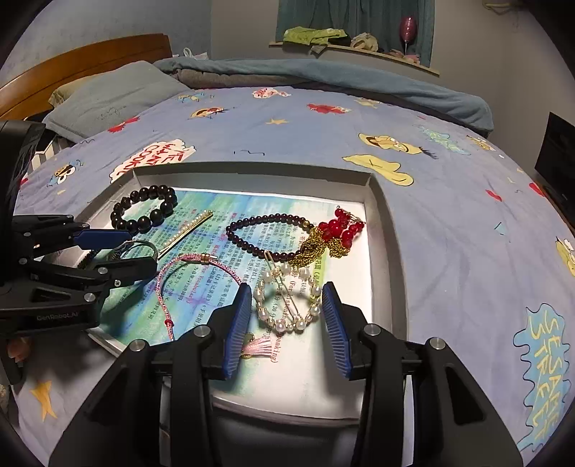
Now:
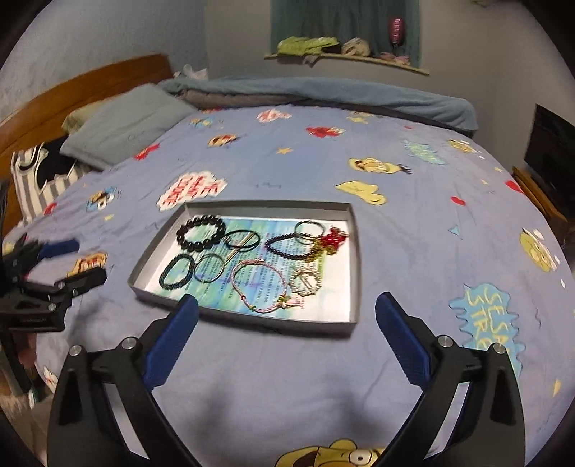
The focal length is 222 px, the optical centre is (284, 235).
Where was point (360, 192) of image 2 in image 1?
[377, 168]
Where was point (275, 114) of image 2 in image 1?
[272, 92]
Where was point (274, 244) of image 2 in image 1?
[240, 231]
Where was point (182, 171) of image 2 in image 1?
[151, 140]
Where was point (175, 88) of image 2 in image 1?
[170, 67]
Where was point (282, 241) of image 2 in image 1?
[255, 227]
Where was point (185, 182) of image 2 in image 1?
[149, 151]
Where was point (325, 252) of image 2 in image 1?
[328, 251]
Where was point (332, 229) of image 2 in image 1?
[341, 212]
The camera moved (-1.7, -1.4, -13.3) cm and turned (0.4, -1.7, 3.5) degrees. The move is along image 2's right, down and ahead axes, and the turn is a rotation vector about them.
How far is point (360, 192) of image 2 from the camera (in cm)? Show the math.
Same point in image 1: (377, 168)
Lens distortion: too large to triangulate
Depth ≈ 40.0 cm
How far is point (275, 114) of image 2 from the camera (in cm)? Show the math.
Same point in image 1: (272, 92)
Lens distortion: too large to triangulate
Depth ≈ 85.9 cm
